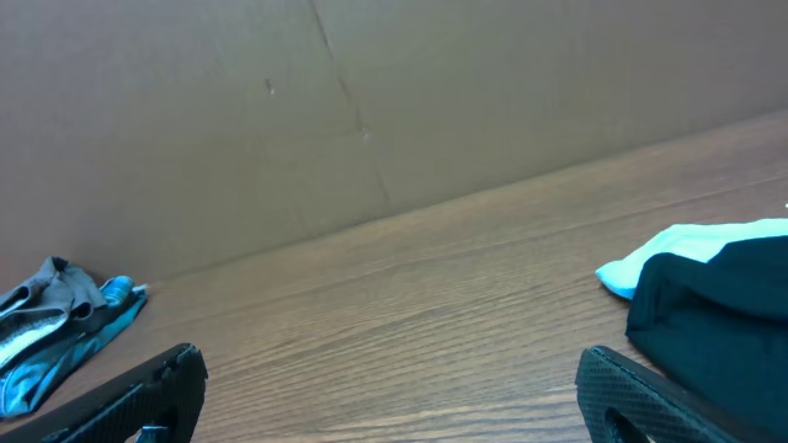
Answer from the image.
I need to line up with the light blue garment at (696, 241). How far sideways? Use cm. Right: 27.8 centimeters
What's the z-distance of the light blue garment at (696, 241) from the camera? Use cm. 36.2 centimeters
